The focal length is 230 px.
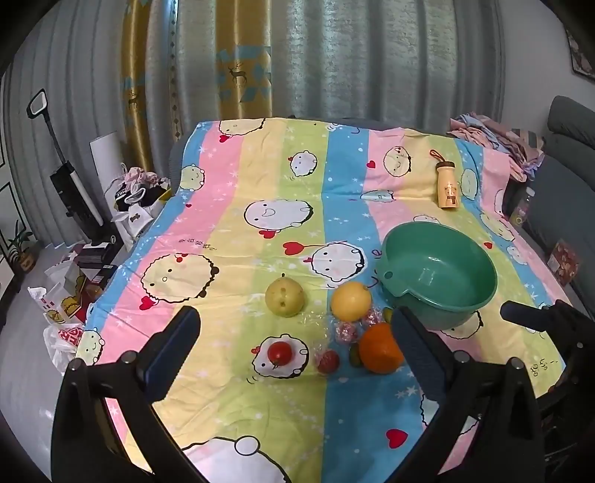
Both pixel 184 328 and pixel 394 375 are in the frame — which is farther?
pixel 394 375

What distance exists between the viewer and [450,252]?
364 mm

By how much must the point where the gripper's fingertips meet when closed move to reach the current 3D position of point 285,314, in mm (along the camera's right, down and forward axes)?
(-18, 65, 177)

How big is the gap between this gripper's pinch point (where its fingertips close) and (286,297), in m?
0.174

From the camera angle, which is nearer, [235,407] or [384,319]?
[235,407]

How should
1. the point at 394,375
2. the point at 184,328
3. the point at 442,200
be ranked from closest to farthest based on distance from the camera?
the point at 184,328 → the point at 394,375 → the point at 442,200

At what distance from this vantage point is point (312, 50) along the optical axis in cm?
73.0

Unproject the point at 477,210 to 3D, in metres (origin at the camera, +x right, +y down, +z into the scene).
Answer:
(0.612, -0.110, 0.599)

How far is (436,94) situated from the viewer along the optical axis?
85.3 cm

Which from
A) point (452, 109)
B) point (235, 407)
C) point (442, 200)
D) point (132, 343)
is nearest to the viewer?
point (235, 407)

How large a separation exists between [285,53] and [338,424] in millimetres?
1163

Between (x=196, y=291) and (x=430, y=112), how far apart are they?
1302 mm

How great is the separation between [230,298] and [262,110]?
89.6 centimetres

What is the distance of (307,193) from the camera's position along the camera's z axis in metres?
0.645

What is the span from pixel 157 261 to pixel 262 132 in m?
0.454

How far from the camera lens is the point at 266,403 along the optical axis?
0.215 metres

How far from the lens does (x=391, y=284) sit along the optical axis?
27.5cm

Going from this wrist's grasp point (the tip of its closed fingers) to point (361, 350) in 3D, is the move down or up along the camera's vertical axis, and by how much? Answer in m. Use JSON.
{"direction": "down", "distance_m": 0.094}

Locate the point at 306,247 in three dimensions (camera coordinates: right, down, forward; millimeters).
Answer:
(15, 9, 451)

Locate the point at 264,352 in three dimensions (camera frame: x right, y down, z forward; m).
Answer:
(-0.045, 0.145, 0.274)

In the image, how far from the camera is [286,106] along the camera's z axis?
2.914ft

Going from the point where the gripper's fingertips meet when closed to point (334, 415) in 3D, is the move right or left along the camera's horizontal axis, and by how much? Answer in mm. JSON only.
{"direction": "right", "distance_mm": 41}

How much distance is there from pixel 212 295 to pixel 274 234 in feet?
0.633

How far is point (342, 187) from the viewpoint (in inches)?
25.21

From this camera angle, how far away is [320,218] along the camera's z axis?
53.6cm

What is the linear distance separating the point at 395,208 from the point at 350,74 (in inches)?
27.72

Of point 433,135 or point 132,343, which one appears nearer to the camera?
point 132,343
